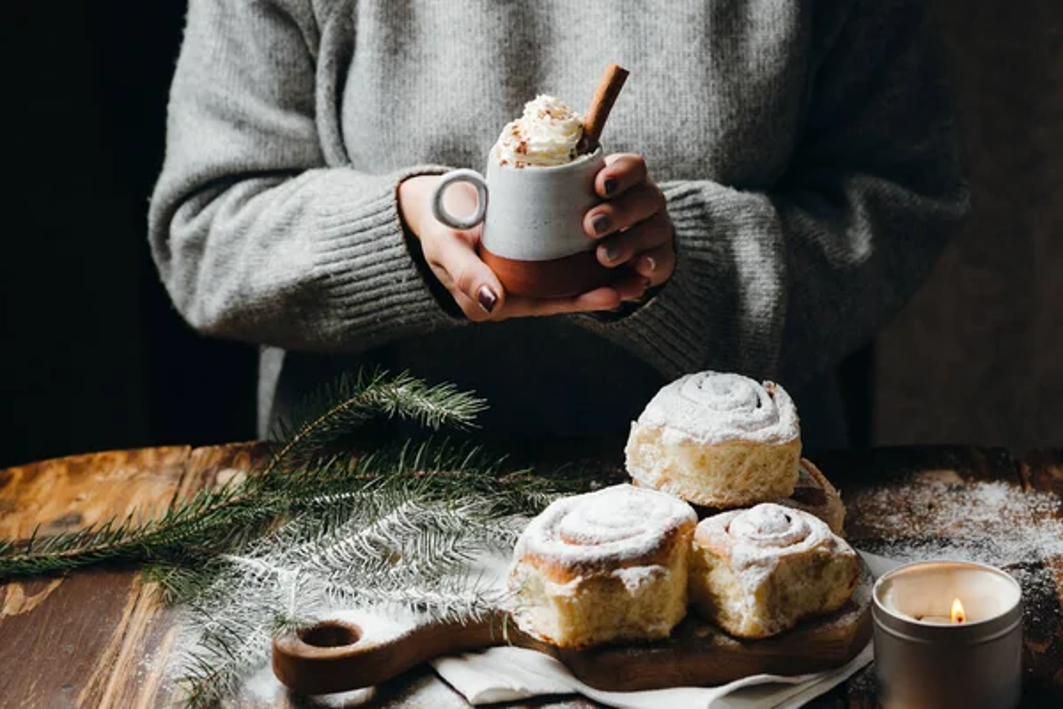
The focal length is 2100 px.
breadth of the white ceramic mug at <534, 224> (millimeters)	105
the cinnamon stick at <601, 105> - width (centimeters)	1.4
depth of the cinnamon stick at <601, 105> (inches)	52.0
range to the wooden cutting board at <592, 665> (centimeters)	125.0
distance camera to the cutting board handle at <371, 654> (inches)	49.3
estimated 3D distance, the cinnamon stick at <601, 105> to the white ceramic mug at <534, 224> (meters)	0.086
